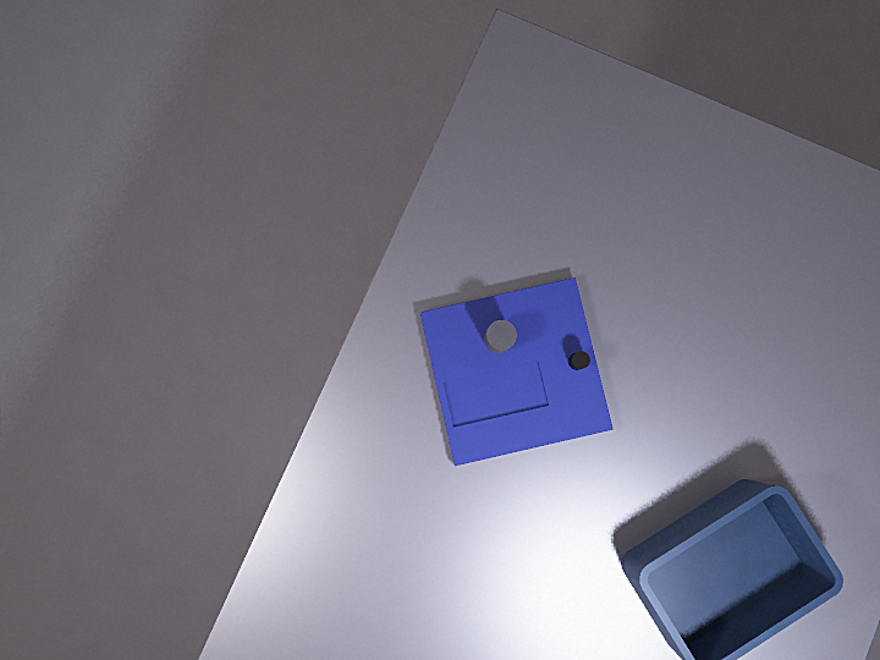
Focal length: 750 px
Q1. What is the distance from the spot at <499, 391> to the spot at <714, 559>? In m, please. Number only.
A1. 0.278

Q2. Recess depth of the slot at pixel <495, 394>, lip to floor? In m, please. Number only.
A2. 0.004

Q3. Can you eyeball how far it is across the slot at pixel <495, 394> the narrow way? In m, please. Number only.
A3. 0.048

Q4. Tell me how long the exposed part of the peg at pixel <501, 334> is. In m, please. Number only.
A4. 0.042

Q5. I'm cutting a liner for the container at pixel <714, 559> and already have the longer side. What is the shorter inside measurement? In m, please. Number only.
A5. 0.101

